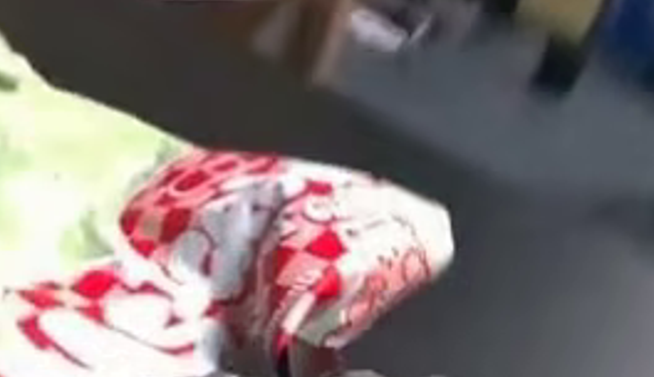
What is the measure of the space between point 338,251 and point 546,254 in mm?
240

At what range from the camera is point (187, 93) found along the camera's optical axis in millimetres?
493

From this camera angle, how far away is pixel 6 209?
0.807ft

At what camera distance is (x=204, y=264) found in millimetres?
252

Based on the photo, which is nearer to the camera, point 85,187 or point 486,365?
point 85,187

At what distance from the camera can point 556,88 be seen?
17.000ft

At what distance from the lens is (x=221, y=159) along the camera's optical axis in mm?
281

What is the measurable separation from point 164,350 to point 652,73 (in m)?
7.034

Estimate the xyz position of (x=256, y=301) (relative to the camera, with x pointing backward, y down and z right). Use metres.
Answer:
(-0.250, 0.034, -0.022)

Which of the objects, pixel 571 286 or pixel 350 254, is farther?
pixel 571 286

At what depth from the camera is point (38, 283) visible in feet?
0.794

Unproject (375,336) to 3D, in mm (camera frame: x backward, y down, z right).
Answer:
(-326, 58, 18)

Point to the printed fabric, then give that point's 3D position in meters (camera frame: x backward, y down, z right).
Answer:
[283, 264], at (-0.249, 0.023, -0.014)

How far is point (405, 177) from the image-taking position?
49.3 centimetres

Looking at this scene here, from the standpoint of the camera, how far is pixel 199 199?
0.262 metres

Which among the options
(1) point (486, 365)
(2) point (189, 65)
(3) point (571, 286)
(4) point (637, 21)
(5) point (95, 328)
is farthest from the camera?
(4) point (637, 21)

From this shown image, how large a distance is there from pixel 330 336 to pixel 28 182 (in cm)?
11.0

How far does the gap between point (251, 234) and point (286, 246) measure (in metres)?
0.012
